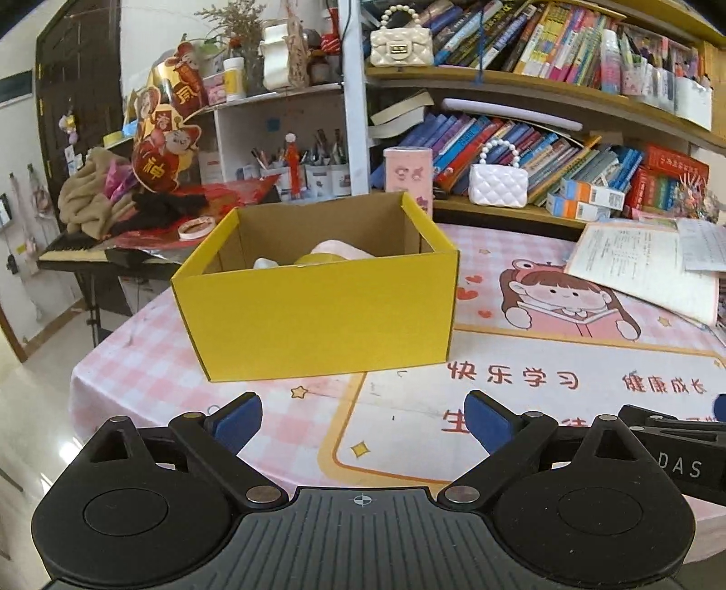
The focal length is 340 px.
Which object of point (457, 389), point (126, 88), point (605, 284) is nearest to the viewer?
point (457, 389)

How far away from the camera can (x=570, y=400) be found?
27.8 cm

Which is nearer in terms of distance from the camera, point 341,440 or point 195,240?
point 341,440

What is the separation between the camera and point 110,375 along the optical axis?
0.33 metres

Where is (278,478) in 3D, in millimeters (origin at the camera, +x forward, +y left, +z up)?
(234, 67, -127)

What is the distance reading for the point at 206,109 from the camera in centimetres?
74.9

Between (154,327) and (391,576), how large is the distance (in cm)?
47.9

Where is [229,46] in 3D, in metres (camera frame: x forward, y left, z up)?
(0.764, 0.431, 0.851)

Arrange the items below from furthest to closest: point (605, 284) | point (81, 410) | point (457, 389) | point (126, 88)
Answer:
point (126, 88), point (605, 284), point (81, 410), point (457, 389)

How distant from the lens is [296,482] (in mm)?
231

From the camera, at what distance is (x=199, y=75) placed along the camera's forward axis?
730 millimetres

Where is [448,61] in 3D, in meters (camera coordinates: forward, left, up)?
(0.563, -0.181, 0.540)

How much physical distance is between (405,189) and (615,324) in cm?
41.4

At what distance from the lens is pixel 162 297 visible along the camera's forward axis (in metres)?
0.49

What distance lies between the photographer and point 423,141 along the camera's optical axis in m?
0.70

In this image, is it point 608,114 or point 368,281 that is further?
point 608,114

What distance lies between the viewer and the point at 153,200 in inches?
27.11

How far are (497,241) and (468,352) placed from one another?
351 millimetres

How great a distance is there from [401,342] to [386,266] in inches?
3.21

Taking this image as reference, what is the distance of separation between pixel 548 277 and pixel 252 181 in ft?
2.38

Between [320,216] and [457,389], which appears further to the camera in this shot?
[320,216]

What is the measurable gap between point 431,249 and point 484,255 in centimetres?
26.7

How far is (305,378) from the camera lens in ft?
1.08
